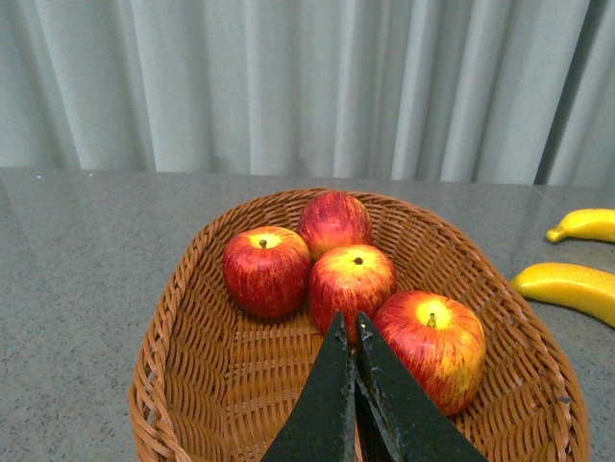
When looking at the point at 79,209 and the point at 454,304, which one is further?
the point at 79,209

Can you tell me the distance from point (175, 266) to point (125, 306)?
0.071 metres

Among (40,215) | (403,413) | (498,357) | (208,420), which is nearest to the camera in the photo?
(403,413)

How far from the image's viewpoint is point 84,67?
1.915 feet

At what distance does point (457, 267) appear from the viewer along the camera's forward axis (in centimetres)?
31.8

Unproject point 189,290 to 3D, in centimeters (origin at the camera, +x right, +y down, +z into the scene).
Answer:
(-8.3, 3.8, 27.1)

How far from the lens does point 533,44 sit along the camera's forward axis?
54.3cm

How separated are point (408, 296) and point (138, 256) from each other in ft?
1.004

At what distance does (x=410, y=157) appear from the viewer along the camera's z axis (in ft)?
2.086

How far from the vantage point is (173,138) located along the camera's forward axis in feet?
2.054

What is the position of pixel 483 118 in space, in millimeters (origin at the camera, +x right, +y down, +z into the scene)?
(286, -190, 617)

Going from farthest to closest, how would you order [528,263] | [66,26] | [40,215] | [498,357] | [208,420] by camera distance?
[66,26]
[40,215]
[528,263]
[498,357]
[208,420]

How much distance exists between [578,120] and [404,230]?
1.388 ft

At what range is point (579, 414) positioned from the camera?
181 millimetres

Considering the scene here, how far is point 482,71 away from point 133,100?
0.560 meters

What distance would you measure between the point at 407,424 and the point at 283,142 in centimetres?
60.3

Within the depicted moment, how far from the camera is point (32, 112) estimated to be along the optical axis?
642mm

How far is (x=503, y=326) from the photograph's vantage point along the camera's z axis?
0.831ft

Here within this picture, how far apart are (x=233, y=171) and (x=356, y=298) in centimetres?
49.6

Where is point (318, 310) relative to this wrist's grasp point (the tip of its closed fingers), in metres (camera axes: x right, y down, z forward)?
(-0.001, 0.033, 0.180)

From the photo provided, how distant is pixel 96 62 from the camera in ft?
1.939

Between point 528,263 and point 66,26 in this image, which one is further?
point 66,26

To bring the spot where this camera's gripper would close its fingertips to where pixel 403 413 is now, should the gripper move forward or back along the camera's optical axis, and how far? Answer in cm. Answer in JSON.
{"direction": "back", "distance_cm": 3.7}

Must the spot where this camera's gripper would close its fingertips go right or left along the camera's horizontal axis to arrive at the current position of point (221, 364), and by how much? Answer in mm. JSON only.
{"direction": "left", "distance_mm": 68}

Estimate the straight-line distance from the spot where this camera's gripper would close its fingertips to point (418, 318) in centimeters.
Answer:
13.9

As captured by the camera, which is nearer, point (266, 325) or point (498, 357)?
point (498, 357)

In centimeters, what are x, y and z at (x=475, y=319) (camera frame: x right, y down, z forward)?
(9.9, 4.8, 22.5)
